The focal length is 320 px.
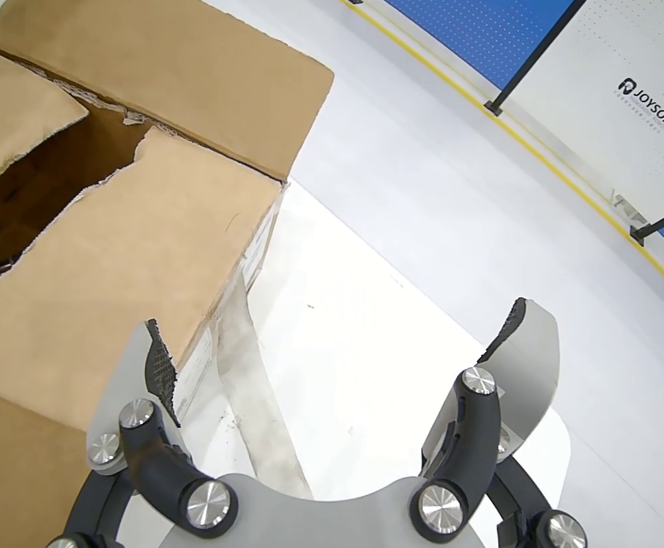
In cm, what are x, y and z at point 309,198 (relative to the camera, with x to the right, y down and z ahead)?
(-4.5, -11.0, 49.7)

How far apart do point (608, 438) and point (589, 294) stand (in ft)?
2.555

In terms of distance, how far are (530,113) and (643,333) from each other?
1.645 metres

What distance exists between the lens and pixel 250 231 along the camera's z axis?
255 mm

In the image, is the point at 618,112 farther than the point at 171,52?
Yes

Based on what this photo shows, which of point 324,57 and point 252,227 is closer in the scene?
point 252,227

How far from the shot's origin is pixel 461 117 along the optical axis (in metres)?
2.167

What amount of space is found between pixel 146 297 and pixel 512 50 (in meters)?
2.791

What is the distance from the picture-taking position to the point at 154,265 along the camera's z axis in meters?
0.219

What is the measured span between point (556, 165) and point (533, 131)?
306 millimetres

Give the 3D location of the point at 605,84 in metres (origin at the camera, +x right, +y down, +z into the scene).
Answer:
(1.704, -1.194, 1.934)

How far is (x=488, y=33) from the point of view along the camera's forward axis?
2169 mm

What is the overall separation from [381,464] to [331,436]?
0.225 ft

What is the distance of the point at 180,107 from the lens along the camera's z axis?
0.915ft

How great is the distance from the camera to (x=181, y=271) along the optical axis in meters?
0.223

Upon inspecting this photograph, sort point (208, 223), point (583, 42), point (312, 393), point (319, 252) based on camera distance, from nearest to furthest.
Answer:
1. point (208, 223)
2. point (312, 393)
3. point (319, 252)
4. point (583, 42)

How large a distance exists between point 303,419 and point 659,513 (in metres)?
1.934

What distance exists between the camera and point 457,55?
7.753 ft

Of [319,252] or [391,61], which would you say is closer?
[319,252]

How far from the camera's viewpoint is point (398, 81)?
2.123 metres

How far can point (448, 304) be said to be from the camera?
4.581ft

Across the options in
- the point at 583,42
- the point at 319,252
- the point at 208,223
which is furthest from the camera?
the point at 583,42

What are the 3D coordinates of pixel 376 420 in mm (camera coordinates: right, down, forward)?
(47, 181, 374)
